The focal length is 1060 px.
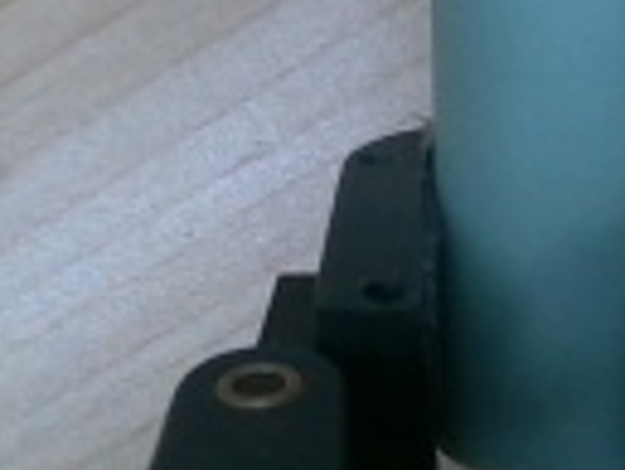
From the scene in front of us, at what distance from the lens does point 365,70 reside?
15.1cm

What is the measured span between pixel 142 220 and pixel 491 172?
79mm

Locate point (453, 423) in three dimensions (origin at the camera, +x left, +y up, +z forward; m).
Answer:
(-0.013, -0.017, 0.095)

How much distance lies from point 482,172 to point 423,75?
0.226ft

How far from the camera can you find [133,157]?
154mm

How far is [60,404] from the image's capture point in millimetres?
154

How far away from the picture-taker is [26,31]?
156 mm

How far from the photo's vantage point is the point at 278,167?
0.499 feet

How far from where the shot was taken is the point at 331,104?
15.2cm

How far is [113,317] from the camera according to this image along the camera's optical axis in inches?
6.04

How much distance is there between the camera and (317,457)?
0.217 ft

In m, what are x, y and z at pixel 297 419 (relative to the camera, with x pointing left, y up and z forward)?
(0.001, -0.012, 0.070)

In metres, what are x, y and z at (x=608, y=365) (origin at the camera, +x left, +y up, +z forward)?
(-0.025, -0.011, 0.087)

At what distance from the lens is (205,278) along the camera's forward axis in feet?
0.500

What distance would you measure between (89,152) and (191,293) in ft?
0.082
